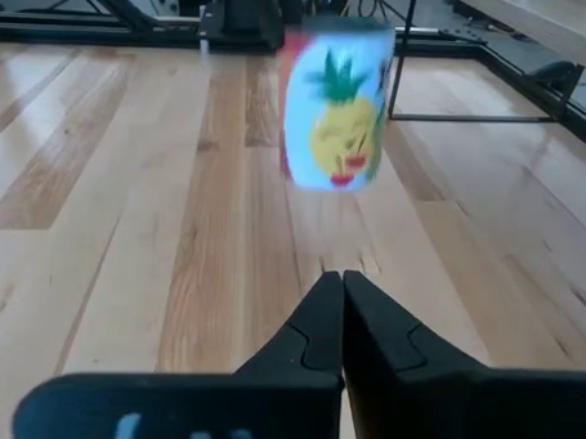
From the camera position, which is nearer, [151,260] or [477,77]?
[151,260]

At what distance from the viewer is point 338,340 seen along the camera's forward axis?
67 millimetres

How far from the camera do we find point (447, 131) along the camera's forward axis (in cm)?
43.8

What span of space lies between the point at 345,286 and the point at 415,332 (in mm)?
25

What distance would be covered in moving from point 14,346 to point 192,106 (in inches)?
12.04

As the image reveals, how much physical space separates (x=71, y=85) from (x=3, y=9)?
270mm

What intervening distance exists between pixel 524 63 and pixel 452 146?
0.270 m

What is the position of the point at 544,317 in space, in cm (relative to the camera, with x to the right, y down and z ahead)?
(15.2, 5.9, 24.6)

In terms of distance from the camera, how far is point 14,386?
193 mm

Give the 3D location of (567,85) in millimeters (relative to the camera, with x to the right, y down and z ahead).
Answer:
(334, -163, 495)

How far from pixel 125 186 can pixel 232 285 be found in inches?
5.38

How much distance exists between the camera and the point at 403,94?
0.512 meters

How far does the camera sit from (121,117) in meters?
0.417

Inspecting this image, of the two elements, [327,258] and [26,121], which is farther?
[26,121]

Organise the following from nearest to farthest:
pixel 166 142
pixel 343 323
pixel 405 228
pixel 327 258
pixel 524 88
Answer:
pixel 343 323, pixel 327 258, pixel 405 228, pixel 166 142, pixel 524 88

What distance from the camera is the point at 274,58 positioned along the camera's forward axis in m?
0.586

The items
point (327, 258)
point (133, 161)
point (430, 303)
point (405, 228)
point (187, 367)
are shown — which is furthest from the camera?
point (133, 161)

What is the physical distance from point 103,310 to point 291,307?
10.5cm

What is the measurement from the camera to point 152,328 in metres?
0.223

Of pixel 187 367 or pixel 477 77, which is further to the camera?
pixel 477 77

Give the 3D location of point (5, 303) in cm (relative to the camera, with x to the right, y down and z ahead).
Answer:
(-16.1, 4.7, 23.0)

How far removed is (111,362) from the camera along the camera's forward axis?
0.207m

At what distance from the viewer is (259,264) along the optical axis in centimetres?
26.7
